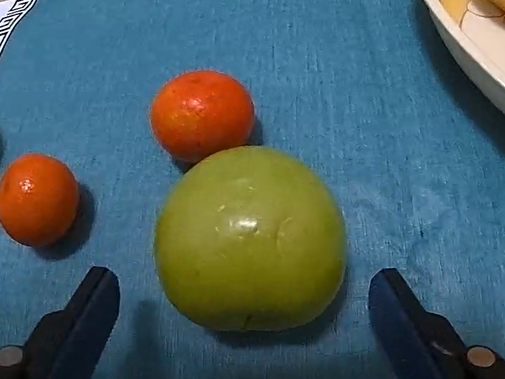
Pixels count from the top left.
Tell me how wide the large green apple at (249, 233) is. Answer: About 51mm
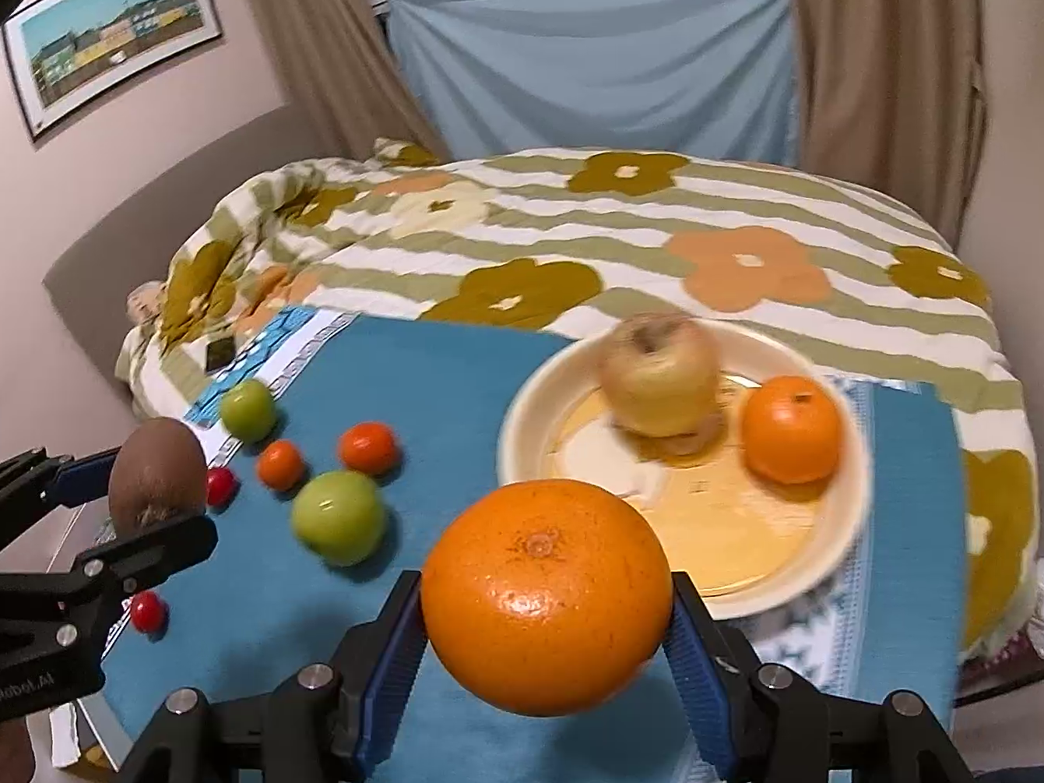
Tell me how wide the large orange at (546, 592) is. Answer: About 53mm
